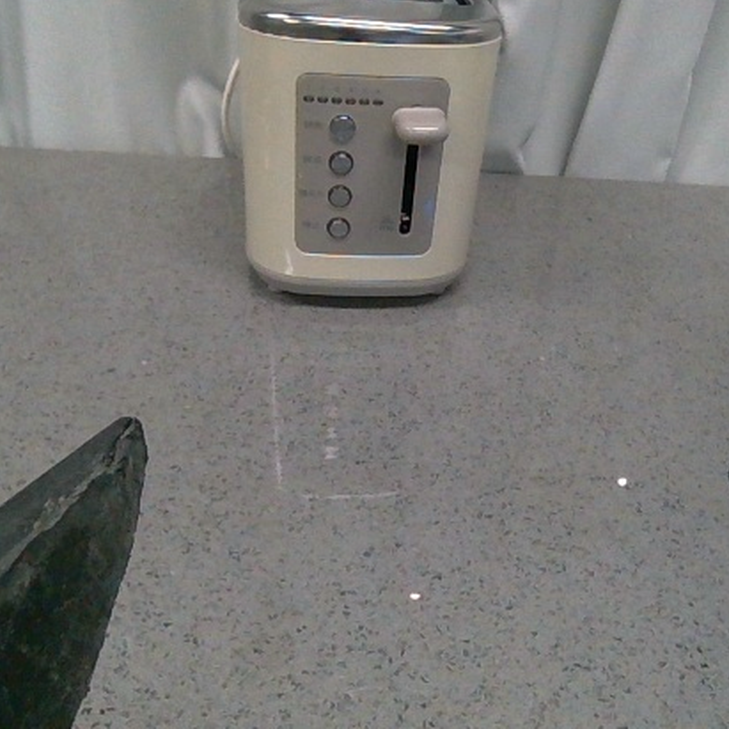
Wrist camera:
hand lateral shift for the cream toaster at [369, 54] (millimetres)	left 8
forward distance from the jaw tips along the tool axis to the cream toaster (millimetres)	328
